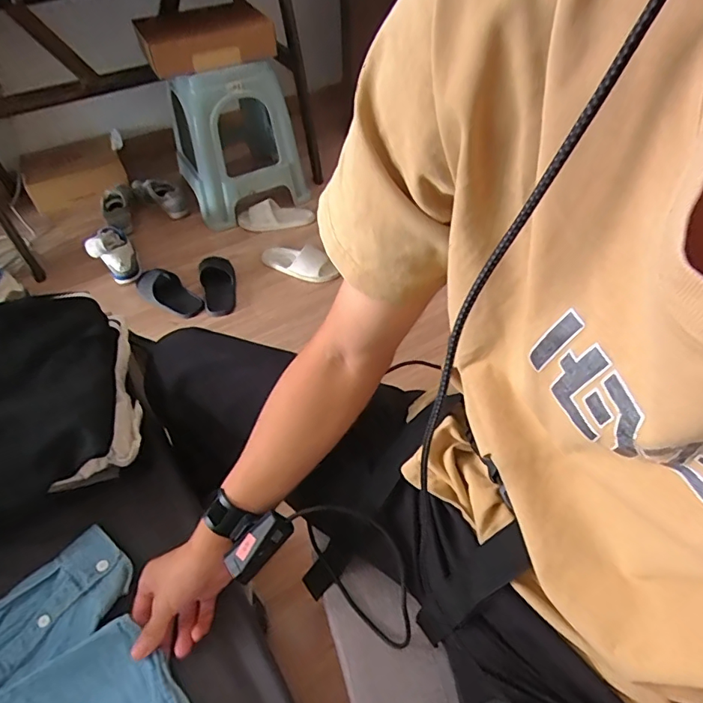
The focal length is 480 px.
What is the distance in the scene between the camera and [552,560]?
0.323 meters

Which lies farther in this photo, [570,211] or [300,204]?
[300,204]

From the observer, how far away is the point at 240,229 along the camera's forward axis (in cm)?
170.0

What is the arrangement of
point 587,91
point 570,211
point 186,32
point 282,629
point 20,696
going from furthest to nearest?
point 186,32 > point 282,629 > point 20,696 > point 570,211 > point 587,91

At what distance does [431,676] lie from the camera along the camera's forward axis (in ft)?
1.659

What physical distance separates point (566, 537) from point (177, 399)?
0.450 metres

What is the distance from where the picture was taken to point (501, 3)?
206 mm

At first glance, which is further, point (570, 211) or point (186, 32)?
point (186, 32)

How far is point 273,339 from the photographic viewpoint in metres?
1.376

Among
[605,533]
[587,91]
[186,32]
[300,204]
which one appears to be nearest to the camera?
[587,91]

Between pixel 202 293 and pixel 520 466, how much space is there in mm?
1340

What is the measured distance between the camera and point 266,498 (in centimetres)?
48.7

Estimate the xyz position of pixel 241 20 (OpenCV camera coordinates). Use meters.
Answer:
(-0.331, -0.996, 1.449)

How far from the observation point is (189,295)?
1.481m

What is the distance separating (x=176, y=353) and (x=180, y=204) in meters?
1.235

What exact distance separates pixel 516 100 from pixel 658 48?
0.059 m

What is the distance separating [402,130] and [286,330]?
3.725 ft

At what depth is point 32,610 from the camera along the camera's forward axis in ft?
1.731

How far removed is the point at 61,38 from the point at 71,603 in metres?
1.470

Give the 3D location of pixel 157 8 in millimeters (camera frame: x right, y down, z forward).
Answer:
(-569, -1007, 1413)

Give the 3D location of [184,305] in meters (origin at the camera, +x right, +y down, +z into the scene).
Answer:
(-0.501, -0.139, 1.447)

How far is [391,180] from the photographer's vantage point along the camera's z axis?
300mm

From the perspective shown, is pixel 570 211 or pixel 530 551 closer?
pixel 570 211
